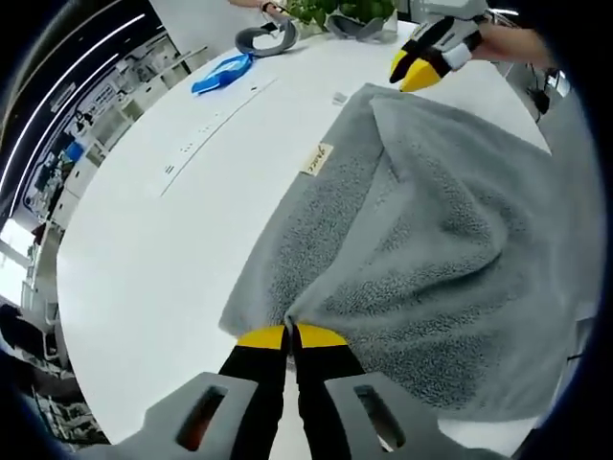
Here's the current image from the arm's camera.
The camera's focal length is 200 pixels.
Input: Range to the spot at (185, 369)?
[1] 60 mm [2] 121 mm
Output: 2
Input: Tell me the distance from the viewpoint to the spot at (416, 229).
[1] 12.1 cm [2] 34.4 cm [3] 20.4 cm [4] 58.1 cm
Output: 1
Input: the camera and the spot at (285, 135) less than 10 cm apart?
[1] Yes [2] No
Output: 2
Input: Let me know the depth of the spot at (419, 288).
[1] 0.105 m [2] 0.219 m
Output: 1
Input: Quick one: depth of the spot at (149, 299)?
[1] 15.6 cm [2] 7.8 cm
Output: 1
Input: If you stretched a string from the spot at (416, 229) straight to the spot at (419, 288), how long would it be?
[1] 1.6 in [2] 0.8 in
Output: 1
